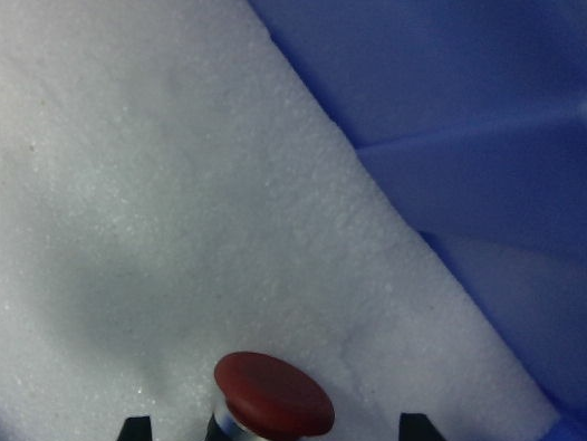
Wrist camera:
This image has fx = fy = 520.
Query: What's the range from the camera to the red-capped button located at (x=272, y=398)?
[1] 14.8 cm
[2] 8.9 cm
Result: 1
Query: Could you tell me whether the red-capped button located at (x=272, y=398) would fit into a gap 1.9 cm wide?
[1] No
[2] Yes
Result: 1
